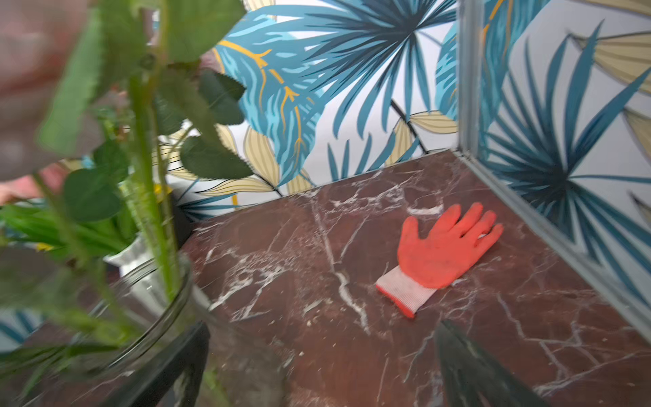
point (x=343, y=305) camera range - 0.36 metres
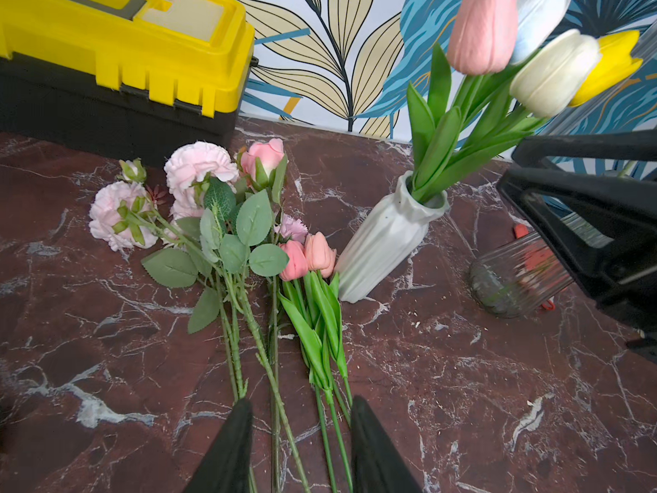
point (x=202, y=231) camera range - 0.27 metres
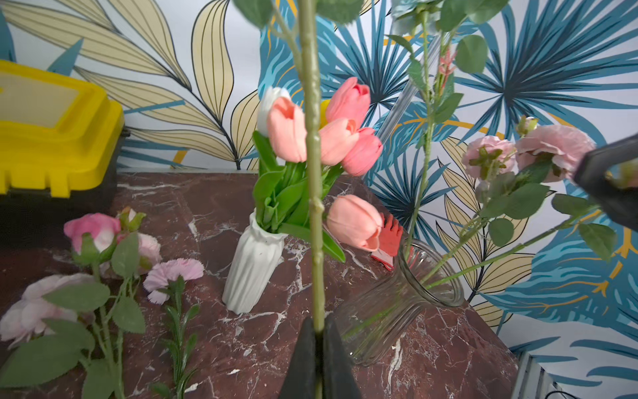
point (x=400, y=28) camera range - 0.27 metres
